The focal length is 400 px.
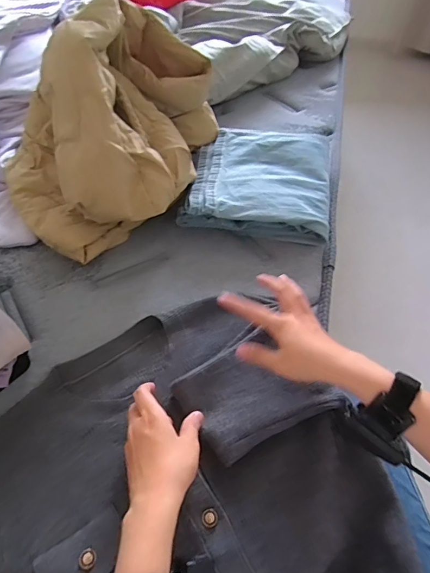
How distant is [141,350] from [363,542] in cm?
33.9

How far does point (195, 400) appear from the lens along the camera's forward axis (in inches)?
18.28

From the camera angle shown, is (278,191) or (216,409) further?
(278,191)

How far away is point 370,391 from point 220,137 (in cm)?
55.9

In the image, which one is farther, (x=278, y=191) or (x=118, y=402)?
(x=278, y=191)

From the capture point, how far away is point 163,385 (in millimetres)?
502

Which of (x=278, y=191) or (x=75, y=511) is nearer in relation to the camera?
(x=75, y=511)

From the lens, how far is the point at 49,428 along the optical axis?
46.4 centimetres

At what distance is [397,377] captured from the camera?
0.38 metres

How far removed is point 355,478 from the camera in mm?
460

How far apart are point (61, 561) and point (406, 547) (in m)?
0.36

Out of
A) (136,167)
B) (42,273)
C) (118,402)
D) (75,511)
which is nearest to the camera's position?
(75,511)

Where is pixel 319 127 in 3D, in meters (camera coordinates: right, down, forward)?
(0.229, -0.349, 0.883)

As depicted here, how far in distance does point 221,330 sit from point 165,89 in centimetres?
40.3

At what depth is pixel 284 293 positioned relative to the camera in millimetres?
483

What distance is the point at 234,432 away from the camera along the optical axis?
17.08 inches

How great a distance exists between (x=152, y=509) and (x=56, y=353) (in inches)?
10.84

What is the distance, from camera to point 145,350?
1.738 ft

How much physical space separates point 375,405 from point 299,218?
0.34 m

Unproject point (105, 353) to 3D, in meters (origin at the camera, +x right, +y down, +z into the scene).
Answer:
(-0.143, 0.088, 0.525)

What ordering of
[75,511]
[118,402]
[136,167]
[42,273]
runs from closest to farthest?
[75,511] < [118,402] < [136,167] < [42,273]

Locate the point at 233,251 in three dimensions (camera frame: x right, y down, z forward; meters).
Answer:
(0.030, -0.057, 0.656)

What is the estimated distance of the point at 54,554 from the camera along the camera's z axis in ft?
1.27
